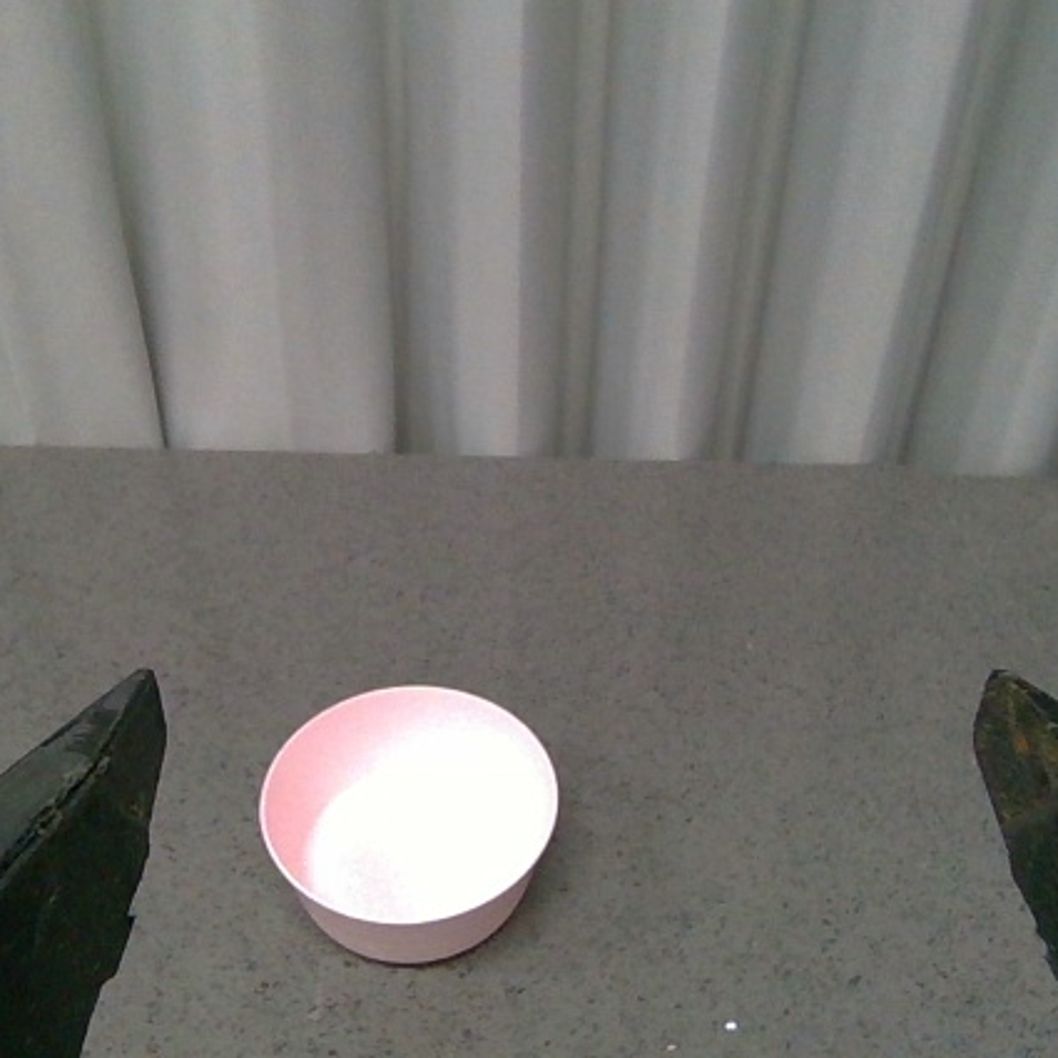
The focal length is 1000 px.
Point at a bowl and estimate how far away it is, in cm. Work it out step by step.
Position in the image: (409, 802)
Edges: (299, 895), (535, 737)
Size in pixels = sqrt((535 - 299)**2 + (895 - 737)**2) = 284 px
True size ~ 11.9 cm
Distance = focal length * true size / size in pixels = 1000 * 11.9 / 284 = 41.9 cm
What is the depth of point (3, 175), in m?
0.622
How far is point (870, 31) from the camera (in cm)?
60.6
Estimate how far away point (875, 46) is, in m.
0.608
